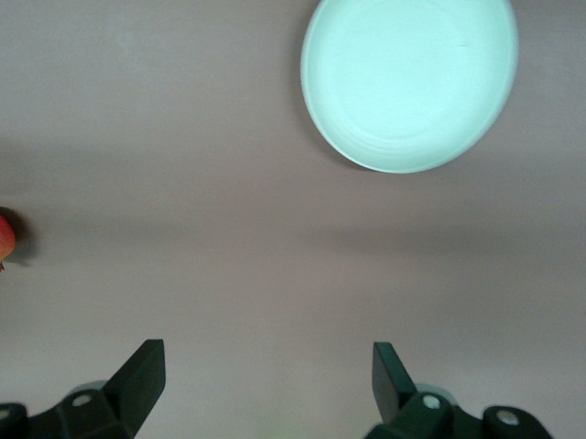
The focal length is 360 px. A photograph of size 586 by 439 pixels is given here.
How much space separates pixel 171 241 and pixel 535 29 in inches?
19.69

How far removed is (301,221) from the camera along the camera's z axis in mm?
464

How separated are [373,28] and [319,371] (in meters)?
0.474

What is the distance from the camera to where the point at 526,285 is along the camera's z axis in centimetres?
48.3

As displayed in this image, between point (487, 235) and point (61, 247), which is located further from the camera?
point (61, 247)

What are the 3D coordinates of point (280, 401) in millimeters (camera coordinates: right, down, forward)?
(-24, 292, 568)

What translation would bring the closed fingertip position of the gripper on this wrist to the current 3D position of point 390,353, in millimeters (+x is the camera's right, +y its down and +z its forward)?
(47, -10, -31)

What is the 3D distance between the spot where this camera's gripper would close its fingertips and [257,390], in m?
0.454

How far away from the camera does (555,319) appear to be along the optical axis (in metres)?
0.498

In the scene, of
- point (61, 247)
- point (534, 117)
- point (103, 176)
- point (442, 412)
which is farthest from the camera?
point (61, 247)

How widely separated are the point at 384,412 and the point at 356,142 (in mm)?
334

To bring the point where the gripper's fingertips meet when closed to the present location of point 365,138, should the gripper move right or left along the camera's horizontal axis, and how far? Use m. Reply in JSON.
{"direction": "right", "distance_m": 0.094}

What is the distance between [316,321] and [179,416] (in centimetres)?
29.6

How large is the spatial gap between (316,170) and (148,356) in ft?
1.109

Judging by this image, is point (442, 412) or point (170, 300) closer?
point (442, 412)

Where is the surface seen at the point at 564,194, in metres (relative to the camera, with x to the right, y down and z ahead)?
(0.337, -0.033, 0.439)

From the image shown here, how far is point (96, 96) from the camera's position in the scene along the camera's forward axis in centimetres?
42.1

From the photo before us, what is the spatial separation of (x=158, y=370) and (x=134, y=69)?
38.0 cm

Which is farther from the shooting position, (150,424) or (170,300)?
(150,424)

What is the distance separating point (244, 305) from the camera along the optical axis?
0.511 metres

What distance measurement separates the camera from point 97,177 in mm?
455

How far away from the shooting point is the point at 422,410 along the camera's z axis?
10.1 cm

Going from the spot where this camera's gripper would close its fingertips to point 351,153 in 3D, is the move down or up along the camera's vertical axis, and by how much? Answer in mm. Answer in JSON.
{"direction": "up", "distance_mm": 139}

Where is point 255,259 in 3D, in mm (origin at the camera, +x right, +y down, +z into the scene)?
(-55, 52, 485)

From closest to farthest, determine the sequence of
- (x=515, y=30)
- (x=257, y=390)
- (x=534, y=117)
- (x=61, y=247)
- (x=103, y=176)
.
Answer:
(x=515, y=30)
(x=534, y=117)
(x=103, y=176)
(x=61, y=247)
(x=257, y=390)

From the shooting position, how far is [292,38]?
0.393 m

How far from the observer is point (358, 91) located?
405mm
